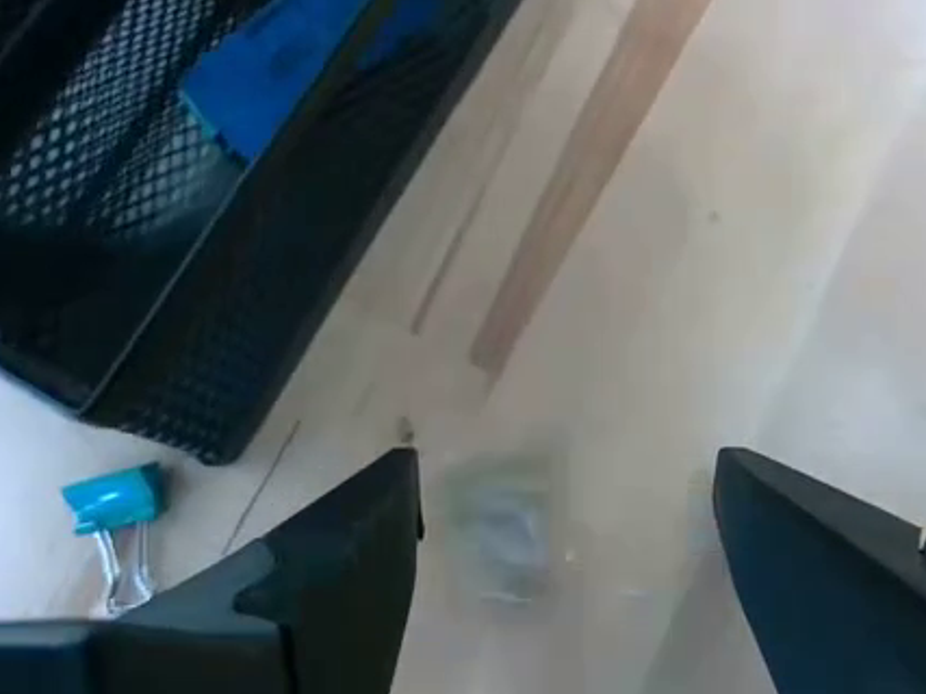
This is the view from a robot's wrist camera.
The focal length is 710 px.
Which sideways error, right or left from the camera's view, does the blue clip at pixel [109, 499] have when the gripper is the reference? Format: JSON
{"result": "left"}
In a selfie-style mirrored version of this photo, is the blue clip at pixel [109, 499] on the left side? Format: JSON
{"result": "no"}
